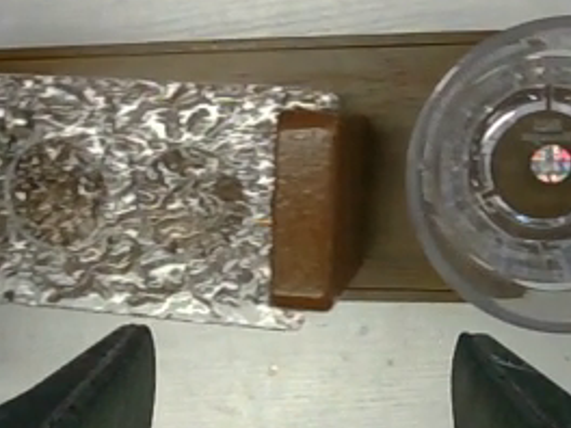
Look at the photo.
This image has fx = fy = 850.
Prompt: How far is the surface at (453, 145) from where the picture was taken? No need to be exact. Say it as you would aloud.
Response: twenty-four centimetres

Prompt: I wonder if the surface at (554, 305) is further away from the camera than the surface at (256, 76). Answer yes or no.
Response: no

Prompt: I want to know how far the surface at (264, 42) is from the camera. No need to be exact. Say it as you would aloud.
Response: thirty-two centimetres

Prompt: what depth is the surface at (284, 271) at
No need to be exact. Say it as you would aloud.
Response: twenty-six centimetres

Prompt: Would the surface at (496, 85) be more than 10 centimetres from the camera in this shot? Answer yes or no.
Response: yes

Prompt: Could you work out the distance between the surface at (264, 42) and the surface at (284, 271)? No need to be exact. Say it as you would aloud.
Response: eleven centimetres

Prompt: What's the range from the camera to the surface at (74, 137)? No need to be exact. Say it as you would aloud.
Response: twenty-seven centimetres

